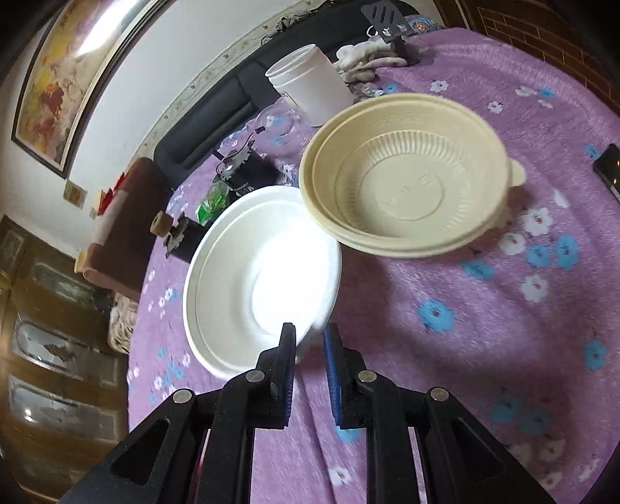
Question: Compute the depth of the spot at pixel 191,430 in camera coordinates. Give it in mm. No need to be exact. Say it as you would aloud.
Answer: fifty-seven millimetres

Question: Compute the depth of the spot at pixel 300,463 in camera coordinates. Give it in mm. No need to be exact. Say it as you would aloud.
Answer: one hundred thirty-nine millimetres

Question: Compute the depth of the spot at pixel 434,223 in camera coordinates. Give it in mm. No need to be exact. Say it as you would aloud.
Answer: one hundred fifty-three millimetres

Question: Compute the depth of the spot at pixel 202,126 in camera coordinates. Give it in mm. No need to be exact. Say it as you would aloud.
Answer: one thousand one hundred twenty-one millimetres

